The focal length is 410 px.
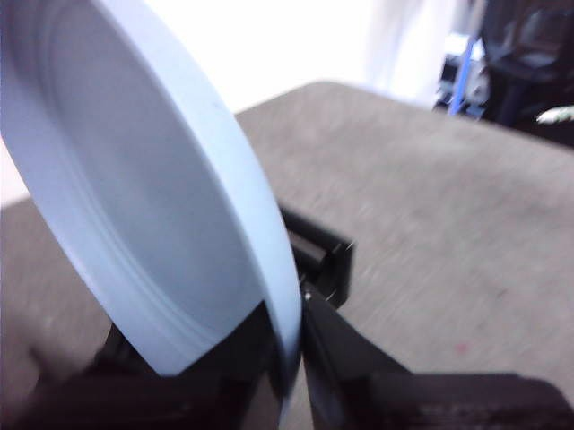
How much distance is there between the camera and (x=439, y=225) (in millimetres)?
505

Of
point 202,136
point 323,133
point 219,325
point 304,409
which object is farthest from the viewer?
point 323,133

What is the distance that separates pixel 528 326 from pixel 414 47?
1027 millimetres

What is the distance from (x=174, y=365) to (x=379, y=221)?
1.200 feet

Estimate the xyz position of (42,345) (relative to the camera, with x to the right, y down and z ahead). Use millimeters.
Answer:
(-230, 119, 374)

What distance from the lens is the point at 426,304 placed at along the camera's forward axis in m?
0.410

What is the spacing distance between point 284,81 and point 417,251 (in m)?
0.516

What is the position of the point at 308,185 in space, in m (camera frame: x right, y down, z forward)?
(0.021, -0.042, 0.573)

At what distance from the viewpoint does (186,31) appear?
0.629m

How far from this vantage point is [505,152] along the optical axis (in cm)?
64.4

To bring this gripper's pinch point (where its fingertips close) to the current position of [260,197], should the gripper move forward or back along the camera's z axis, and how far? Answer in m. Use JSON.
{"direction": "back", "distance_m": 0.047}

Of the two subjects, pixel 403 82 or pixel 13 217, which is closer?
pixel 13 217

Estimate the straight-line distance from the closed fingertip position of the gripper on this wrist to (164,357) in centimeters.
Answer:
9.4

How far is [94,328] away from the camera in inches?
15.32

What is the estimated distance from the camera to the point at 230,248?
0.134 meters

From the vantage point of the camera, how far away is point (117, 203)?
17.2 centimetres

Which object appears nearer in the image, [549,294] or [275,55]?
[549,294]

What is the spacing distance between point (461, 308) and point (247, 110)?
53.4 centimetres

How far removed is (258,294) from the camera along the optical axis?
0.133 m

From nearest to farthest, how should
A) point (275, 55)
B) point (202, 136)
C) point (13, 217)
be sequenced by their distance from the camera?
point (202, 136), point (13, 217), point (275, 55)

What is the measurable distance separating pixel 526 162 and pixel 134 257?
2.013 ft

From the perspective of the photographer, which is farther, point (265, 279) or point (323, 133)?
point (323, 133)

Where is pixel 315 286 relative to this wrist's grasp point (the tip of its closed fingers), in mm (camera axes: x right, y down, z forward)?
(20, 40, 251)

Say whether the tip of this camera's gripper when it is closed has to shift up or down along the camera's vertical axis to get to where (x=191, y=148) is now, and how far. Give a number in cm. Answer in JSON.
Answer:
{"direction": "up", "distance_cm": 4.7}

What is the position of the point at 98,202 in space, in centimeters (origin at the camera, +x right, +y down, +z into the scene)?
(-8.6, -0.6, 18.0)

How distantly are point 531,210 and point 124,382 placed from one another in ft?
1.892

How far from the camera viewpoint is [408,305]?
0.409 metres
